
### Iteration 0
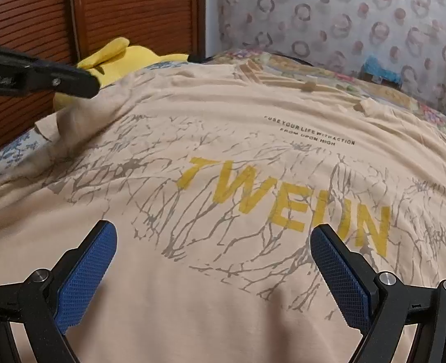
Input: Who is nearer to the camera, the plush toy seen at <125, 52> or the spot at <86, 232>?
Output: The spot at <86, 232>.
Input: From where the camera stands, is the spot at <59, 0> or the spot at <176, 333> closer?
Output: The spot at <176, 333>.
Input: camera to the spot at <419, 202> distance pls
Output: ~6.9 inches.

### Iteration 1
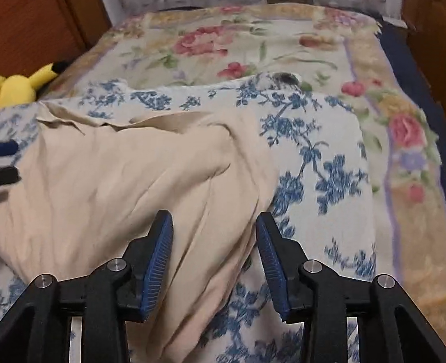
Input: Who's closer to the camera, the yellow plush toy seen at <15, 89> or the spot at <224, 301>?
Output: The spot at <224, 301>.
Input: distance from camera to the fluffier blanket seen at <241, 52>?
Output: ~31.7 inches.
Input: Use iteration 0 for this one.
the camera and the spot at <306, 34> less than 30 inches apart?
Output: No.
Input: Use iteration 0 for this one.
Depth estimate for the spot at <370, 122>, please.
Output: ~10.7 inches.
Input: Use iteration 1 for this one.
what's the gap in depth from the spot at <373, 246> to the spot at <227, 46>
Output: ~27.4 inches.
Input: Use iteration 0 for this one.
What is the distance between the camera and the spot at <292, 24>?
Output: ~66.8 inches.
